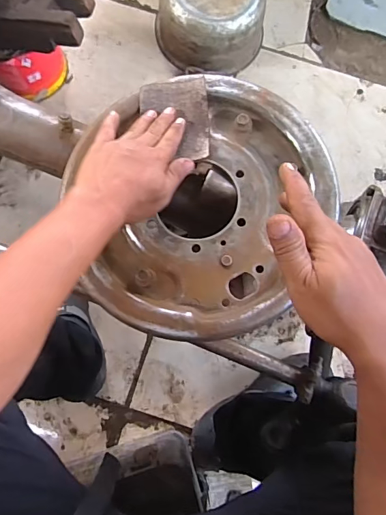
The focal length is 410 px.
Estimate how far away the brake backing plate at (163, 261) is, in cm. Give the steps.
Edge pixels: (61, 192), (340, 194)
Physical size ≈ 30.7 cm
Apparent size = sqrt((340 - 61)^2 + (194 - 192)^2) = 279 px
Distance = focal length * physical size / apparent size = 410 * 30.7 / 279 = 45.1 cm
